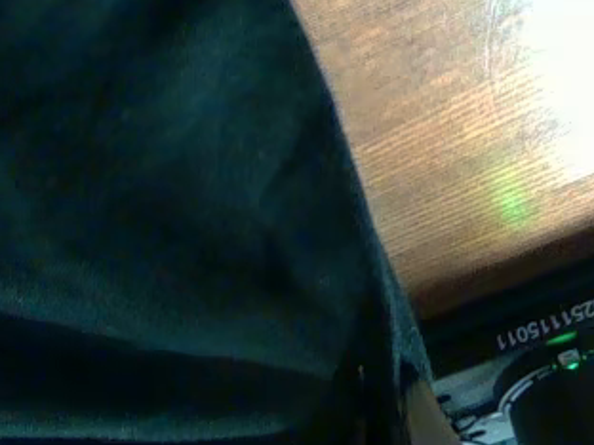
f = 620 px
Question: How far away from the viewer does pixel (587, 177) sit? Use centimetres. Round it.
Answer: approx. 20cm

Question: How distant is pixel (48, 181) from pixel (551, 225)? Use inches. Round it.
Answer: approx. 6in

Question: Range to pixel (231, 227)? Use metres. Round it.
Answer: approx. 0.20m

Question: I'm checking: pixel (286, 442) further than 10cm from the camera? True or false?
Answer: true

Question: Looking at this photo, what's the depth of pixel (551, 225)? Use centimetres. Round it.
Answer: approx. 21cm

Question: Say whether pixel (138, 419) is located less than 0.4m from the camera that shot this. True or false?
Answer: true

